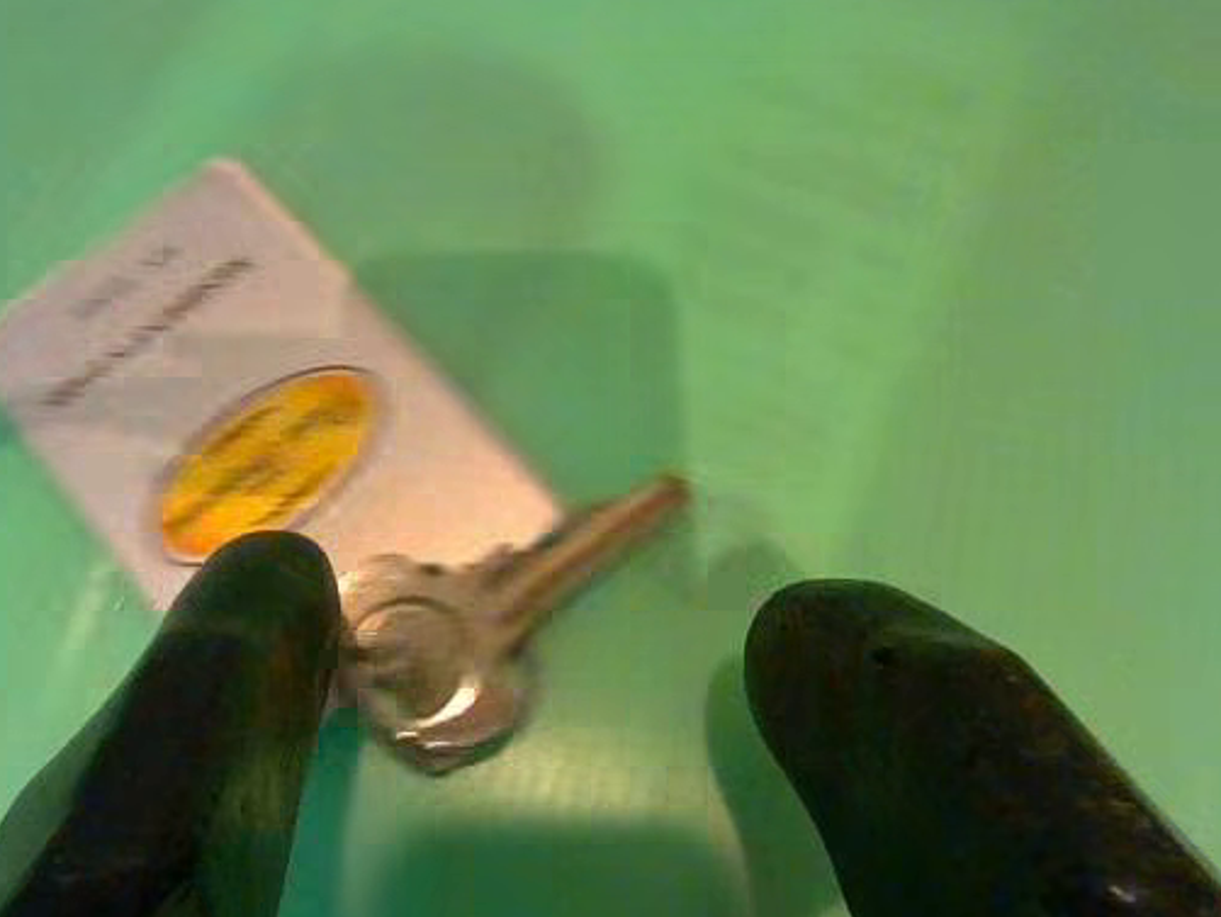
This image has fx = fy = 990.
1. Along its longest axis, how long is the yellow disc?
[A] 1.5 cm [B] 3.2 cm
B
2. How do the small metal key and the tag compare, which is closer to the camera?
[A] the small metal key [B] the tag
A
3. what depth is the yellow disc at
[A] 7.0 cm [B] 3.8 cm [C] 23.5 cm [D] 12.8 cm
D
